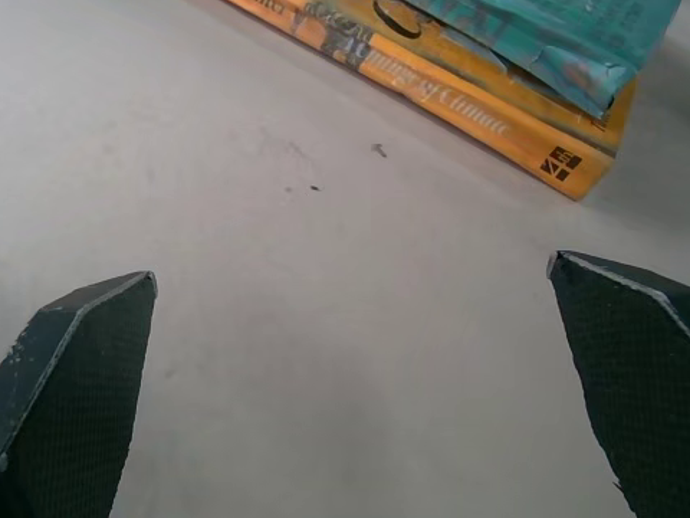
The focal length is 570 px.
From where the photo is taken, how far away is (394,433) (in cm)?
14.7

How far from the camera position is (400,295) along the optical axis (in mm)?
178

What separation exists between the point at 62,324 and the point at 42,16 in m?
0.203

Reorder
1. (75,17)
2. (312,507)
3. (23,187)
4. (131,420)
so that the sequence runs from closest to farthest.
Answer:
1. (131,420)
2. (312,507)
3. (23,187)
4. (75,17)

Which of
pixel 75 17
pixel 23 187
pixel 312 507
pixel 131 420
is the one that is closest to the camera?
pixel 131 420

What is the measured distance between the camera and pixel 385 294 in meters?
0.177

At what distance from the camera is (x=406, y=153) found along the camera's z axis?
0.229 metres

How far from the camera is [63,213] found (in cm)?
16.1

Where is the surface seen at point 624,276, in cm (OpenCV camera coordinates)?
(4.0, 0.3, 8.4)

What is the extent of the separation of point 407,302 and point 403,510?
0.206 ft

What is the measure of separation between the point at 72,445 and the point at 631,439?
0.074 metres

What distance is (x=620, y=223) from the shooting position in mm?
240

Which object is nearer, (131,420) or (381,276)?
(131,420)

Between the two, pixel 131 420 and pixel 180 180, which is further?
pixel 180 180

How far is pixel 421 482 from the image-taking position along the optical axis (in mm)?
140

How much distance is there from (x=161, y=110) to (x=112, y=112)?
1.7 centimetres

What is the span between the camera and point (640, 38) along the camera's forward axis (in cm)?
23.7

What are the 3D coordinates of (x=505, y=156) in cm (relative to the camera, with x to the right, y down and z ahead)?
(6.8, -4.4, 24.7)

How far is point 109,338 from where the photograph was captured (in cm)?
7.8

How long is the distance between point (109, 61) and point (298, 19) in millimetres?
83

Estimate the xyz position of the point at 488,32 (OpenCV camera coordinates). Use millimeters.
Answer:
(59, -93, 236)

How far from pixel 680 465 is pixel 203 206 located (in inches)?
5.68
